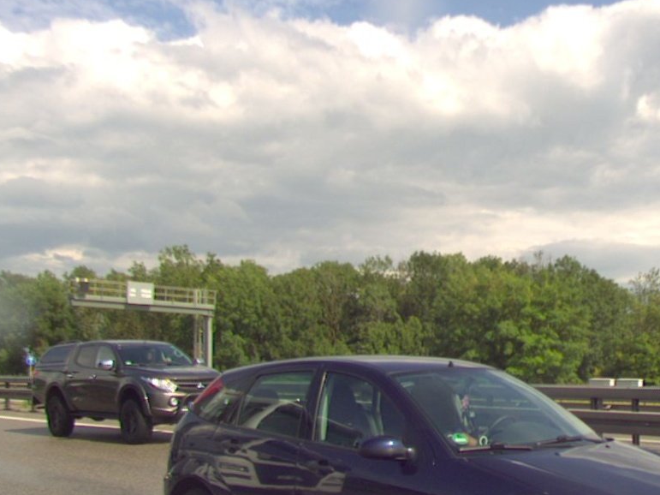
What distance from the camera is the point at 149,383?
15743 millimetres

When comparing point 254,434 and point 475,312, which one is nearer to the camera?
point 254,434

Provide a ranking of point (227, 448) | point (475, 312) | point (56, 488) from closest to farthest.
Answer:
point (227, 448)
point (56, 488)
point (475, 312)

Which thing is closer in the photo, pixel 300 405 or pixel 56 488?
pixel 300 405

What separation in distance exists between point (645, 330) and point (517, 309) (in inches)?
354

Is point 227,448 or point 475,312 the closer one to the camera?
point 227,448

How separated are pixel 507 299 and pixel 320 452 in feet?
163

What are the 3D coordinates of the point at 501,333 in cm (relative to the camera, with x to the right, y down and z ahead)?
(1044, 506, 5082)

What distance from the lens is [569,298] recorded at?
51905 mm

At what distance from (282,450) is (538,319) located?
4735cm

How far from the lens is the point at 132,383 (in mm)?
15766

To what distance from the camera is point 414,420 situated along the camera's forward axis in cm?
616

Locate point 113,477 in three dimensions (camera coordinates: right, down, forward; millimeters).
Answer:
(-2727, 2869, 11193)

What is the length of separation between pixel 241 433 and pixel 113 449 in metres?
10.2

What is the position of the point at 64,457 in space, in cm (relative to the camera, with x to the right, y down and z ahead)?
(-408, 323, 1386)

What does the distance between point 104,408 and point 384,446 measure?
41.3ft

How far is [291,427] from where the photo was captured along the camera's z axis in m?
5.70

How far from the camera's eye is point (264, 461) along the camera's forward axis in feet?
16.9

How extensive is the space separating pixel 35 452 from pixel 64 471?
308 cm

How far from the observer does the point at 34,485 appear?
10623mm

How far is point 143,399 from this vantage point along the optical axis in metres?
15.5

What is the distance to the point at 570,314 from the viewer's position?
52.1 m

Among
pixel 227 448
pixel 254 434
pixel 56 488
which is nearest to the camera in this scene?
pixel 227 448
